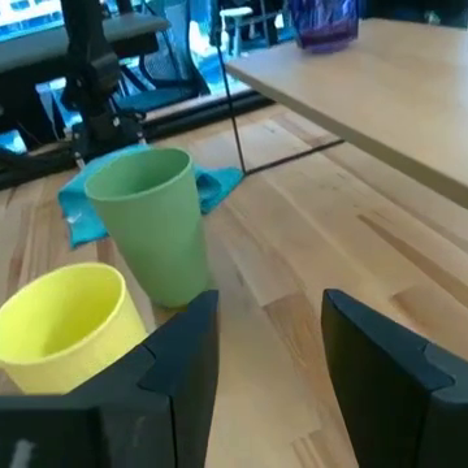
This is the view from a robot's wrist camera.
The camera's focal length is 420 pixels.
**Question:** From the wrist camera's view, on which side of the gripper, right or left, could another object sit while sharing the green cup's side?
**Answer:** Left

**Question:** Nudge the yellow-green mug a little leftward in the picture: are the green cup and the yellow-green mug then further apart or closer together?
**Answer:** Further apart

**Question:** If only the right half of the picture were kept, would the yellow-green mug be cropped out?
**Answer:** Yes

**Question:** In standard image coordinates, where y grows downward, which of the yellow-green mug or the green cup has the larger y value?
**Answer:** The yellow-green mug

